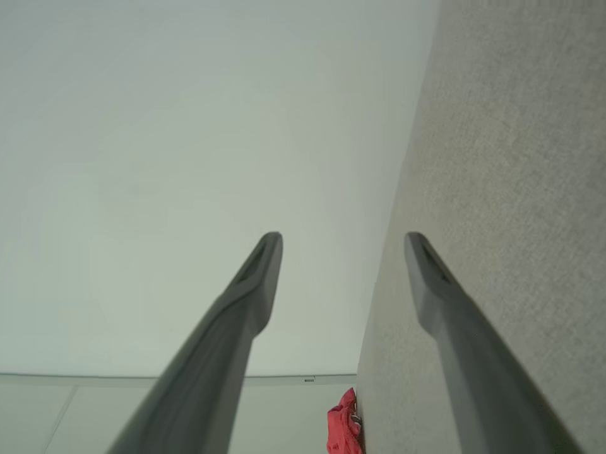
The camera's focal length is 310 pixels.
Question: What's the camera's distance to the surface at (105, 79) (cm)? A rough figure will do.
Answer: 57

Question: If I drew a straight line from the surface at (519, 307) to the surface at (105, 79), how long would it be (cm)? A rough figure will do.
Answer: 69

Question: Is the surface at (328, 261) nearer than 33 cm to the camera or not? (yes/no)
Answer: No

